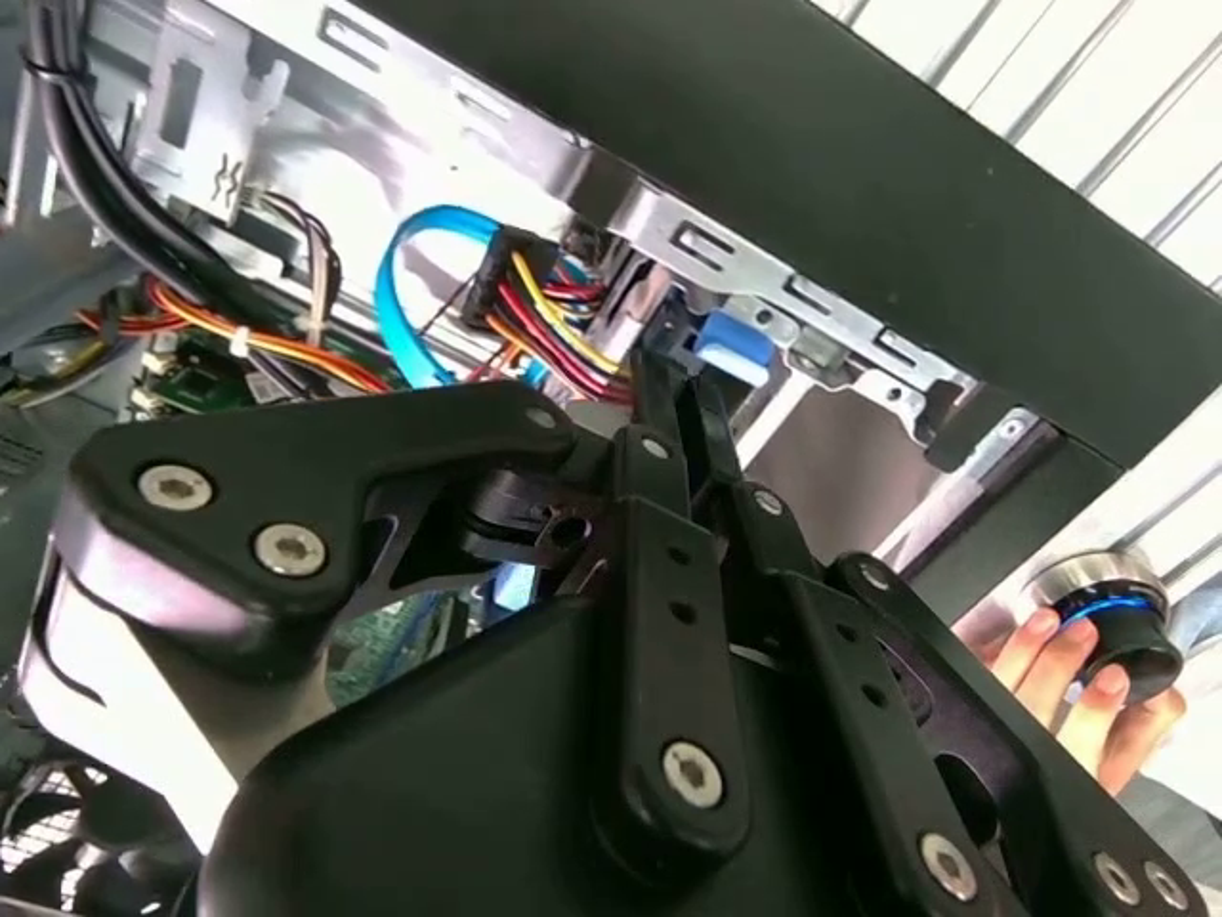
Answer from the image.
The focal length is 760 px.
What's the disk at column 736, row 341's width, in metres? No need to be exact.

approx. 0.01 metres

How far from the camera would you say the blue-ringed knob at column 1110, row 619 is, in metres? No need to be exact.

approx. 0.37 metres

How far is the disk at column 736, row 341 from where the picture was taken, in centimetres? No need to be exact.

approx. 16 centimetres

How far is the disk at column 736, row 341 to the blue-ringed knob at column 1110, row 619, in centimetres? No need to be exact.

approx. 32 centimetres

